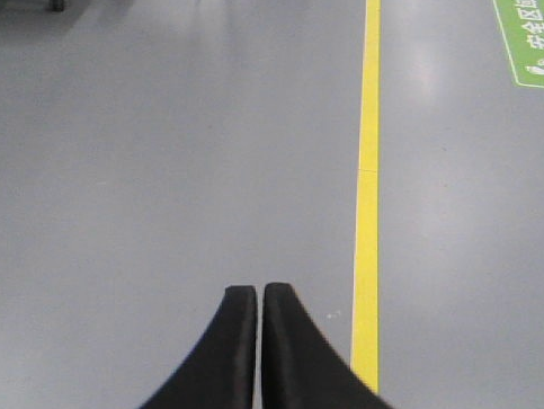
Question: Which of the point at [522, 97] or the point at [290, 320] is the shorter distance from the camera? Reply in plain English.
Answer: The nearer one is the point at [290, 320].

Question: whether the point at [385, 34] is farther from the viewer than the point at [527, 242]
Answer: Yes.

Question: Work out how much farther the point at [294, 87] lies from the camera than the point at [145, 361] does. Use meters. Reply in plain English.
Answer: Just about 0.69m.

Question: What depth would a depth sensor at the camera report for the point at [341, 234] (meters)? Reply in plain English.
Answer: The depth is 1.41m.

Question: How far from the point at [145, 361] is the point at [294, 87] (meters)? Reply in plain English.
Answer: I get 1.05m.

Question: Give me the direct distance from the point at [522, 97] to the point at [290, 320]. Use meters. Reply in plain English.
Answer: Around 1.98m, point to point.

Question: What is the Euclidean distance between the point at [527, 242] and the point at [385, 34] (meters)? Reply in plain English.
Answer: My estimate is 1.03m.

